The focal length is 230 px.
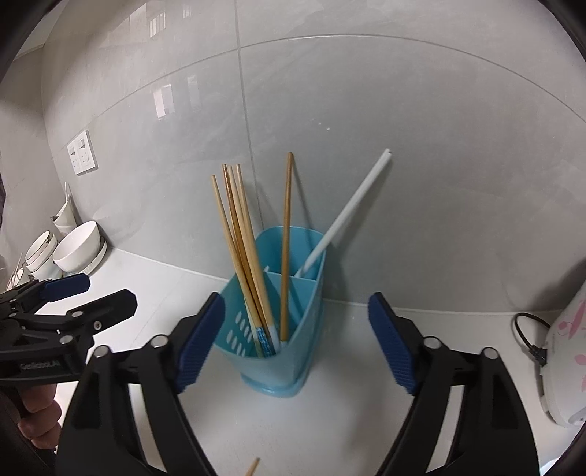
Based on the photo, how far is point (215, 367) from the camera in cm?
24.2

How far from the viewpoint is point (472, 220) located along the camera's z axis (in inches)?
7.24

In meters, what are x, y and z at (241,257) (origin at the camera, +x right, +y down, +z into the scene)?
(-0.052, 0.017, 0.204)

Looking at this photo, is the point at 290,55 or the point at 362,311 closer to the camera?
the point at 290,55

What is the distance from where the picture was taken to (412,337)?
0.240 feet

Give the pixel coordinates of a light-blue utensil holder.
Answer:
[293, 330]

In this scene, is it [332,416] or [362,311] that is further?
[362,311]

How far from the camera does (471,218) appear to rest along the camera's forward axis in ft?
0.601

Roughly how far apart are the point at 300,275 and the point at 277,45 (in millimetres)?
225

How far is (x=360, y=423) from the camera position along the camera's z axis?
177mm

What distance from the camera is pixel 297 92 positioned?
0.166m

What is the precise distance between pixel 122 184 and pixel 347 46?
39.7cm

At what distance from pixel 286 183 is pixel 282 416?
25.1 cm

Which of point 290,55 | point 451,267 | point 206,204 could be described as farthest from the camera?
point 206,204

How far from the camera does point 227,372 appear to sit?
238 mm

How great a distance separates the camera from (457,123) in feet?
0.455

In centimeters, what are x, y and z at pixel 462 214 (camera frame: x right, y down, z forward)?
(16.8, -2.5, 18.5)

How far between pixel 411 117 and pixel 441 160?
4.7 centimetres
